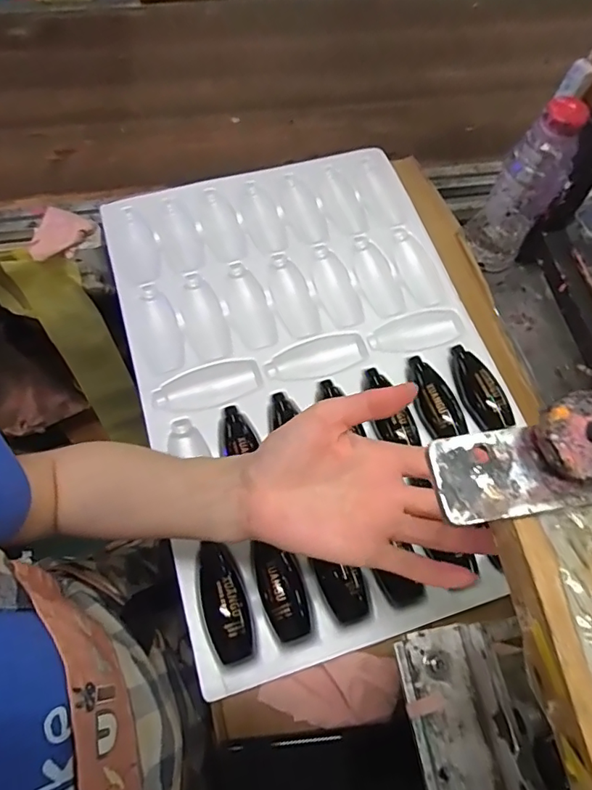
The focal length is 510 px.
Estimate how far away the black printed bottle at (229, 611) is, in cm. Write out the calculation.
Edge pixels: (210, 542), (238, 664)
True span ≈ 10.5 cm
Span in pixels = √((238 − 210)² + (664 − 542)²) = 125 px
Distance = focal length × true span / span in pixels = 510 × 10.5 / 125 = 42.8 cm
